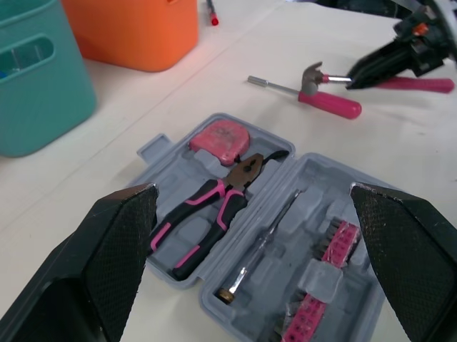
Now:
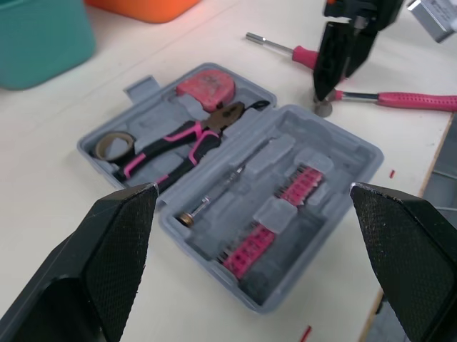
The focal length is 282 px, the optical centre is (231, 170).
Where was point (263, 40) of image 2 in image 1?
[266, 83]
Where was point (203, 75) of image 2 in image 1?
[216, 128]
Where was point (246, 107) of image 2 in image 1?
[265, 158]
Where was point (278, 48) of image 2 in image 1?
[281, 90]
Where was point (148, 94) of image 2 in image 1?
[162, 153]
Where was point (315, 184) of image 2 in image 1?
[355, 240]
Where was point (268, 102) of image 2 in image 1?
[287, 152]
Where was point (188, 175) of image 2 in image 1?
[221, 244]
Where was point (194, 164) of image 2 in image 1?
[224, 230]
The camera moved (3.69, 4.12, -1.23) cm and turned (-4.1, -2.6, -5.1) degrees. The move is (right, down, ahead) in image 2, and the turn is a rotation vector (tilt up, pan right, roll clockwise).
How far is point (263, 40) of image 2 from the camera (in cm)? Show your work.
Same point in image 1: (266, 83)
Lens distortion: small
Without the rotation = (266, 83) rotated by (4.1, 2.6, 5.1) degrees = (289, 64)
Shift in x = 289 - 263 = 26 px
Pixels from centre = 289 - 231 = 58 px
Depth = (focal length · move right - pixels from centre · move ahead) / shift = (282 · 3.69 - 58 · (-1.23)) / 26 = (1040.58 - (-71.34)) / 26 = 1111.92 / 26 = 42.8 cm
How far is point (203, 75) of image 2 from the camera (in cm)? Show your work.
Same point in image 1: (216, 128)
Lens distortion: small
Without the rotation = (216, 128) rotated by (4.1, 2.6, 5.1) degrees = (233, 107)
Shift in y = 107 - 75 = 32 px
Pixels from centre = 107 - 170 = -63 px
Depth = (focal length · move down - pixels from centre · move ahead) / shift = (282 · 4.12 - (-63) · (-1.23)) / 32 = (1161.84 - 77.49) / 32 = 1084.35 / 32 = 33.9 cm
